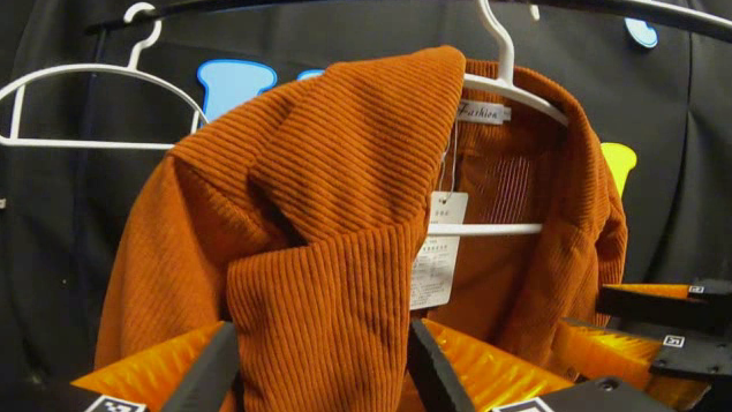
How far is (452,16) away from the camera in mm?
686

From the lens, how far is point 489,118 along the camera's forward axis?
236mm

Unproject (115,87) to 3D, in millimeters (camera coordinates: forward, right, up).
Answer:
(644, -557, 286)

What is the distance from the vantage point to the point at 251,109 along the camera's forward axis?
0.153 m

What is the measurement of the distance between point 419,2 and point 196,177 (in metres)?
0.736

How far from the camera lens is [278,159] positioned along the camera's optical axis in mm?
152

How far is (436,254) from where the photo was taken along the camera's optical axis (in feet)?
0.813

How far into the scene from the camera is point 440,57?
17.4 cm

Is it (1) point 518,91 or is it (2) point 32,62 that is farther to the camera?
(2) point 32,62

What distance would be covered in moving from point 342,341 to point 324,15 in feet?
2.370

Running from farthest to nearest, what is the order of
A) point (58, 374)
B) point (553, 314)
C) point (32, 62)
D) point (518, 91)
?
point (58, 374)
point (32, 62)
point (553, 314)
point (518, 91)

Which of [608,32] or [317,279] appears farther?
[608,32]

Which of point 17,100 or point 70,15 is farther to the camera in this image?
point 70,15

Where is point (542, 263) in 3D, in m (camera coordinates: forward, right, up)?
(0.252, 0.132, -0.052)

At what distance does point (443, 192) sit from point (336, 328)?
0.125 metres

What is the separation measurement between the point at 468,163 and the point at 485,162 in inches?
0.57

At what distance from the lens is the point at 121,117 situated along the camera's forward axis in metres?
0.661

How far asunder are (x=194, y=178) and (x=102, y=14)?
0.863 meters

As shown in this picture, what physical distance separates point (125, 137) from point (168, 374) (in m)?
0.769

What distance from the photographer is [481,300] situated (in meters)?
0.278

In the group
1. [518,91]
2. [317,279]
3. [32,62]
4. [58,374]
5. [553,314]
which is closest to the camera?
[317,279]

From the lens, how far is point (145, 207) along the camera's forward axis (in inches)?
5.83

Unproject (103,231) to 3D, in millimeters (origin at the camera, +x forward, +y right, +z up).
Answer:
(707, -609, -91)
